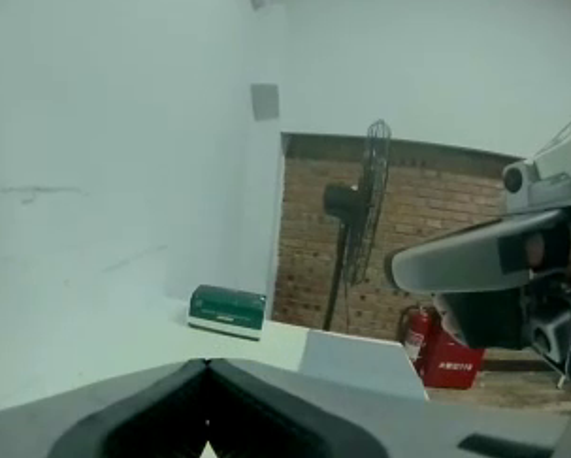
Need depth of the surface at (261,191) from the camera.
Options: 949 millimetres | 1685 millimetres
1685 millimetres
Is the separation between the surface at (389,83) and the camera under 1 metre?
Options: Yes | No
No
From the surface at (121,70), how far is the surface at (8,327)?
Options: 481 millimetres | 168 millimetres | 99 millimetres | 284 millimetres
481 millimetres
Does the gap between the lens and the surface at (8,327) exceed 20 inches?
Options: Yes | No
No
